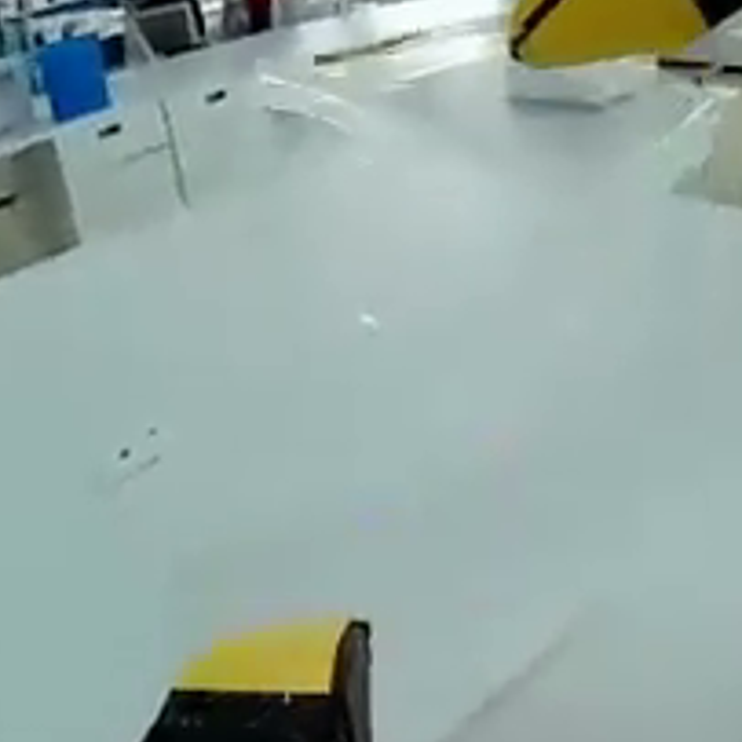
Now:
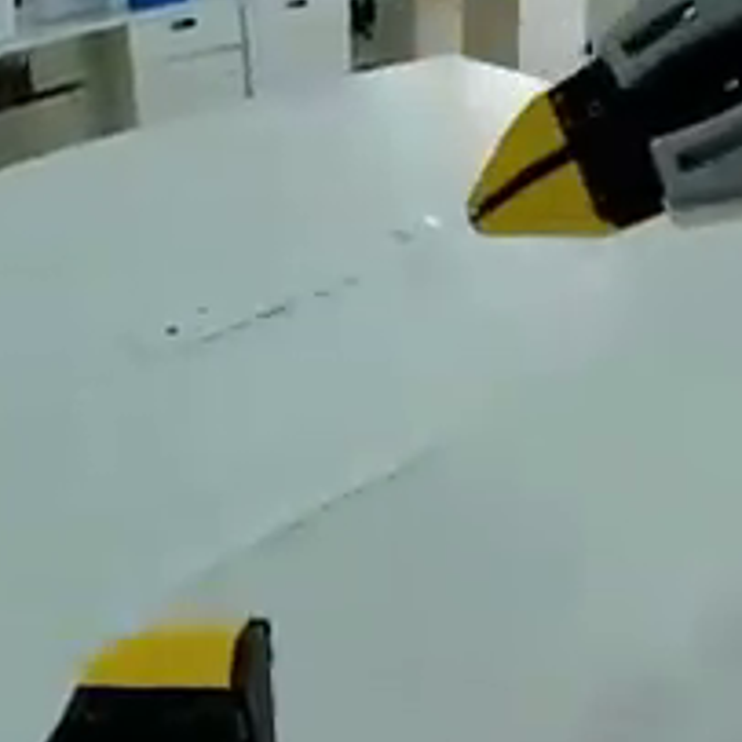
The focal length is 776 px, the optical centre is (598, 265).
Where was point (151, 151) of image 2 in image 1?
[97, 265]
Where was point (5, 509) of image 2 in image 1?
[5, 638]
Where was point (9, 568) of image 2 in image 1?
[17, 693]
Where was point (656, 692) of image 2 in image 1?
[621, 733]
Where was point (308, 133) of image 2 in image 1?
[241, 233]
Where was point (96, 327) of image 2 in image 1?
[64, 453]
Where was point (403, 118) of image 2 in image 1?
[330, 207]
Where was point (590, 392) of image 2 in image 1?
[531, 459]
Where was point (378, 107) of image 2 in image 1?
[305, 198]
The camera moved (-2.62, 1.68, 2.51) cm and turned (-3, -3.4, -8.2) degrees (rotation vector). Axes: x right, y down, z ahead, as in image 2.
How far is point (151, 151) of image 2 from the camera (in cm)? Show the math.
In image 1: (97, 265)
Lens distortion: too large to triangulate
Depth by eye ≈ 88.1 cm
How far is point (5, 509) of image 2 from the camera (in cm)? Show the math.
In image 1: (5, 638)
Lens distortion: too large to triangulate
Depth by eye ≈ 35.0 cm
